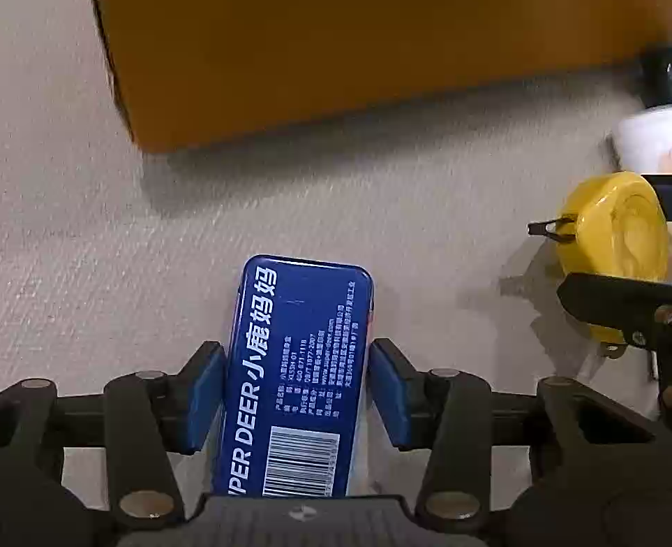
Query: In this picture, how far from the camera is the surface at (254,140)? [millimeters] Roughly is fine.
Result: About 177 millimetres.
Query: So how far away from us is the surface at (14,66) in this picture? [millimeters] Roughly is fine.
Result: About 172 millimetres.
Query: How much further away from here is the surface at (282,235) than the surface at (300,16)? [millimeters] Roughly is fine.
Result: About 50 millimetres.
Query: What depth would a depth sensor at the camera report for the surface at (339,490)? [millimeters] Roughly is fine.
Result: About 136 millimetres.
